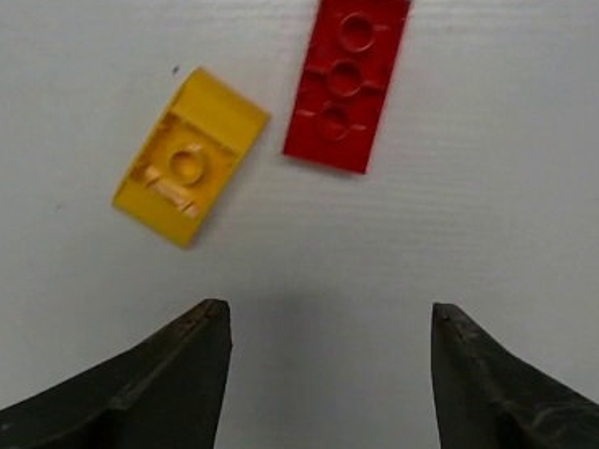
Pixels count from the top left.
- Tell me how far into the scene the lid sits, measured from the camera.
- Not in frame.
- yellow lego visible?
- Yes.
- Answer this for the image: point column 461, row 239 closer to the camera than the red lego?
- No.
